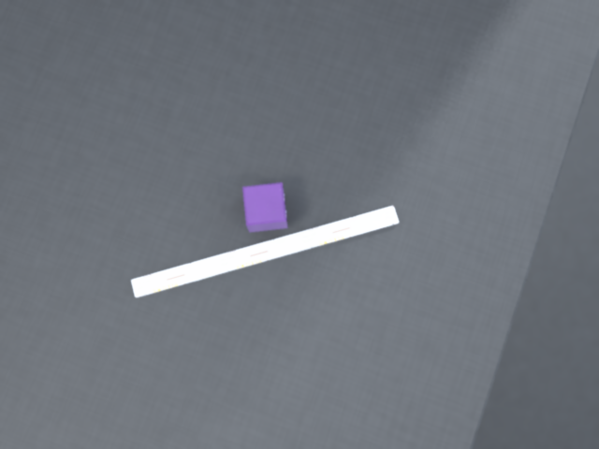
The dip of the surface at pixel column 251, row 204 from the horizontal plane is 1 degree.
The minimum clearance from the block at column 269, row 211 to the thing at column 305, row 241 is 0.006 metres.
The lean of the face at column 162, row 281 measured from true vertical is 90 degrees.
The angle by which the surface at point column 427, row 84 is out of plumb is 90 degrees.
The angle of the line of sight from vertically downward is 11 degrees.
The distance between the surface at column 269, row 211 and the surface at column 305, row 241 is 0.035 metres.
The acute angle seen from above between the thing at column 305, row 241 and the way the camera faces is 78 degrees.
